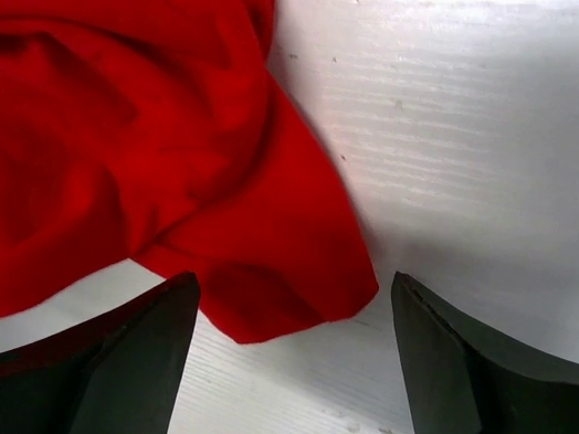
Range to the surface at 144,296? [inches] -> 4.6 inches
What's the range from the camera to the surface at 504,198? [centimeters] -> 12.1 centimeters
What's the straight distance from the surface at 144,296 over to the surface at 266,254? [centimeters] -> 4.7 centimeters
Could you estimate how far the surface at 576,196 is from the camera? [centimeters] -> 11.2 centimeters
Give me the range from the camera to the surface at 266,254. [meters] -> 0.152 meters
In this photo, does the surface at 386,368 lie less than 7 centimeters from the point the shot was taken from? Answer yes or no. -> No
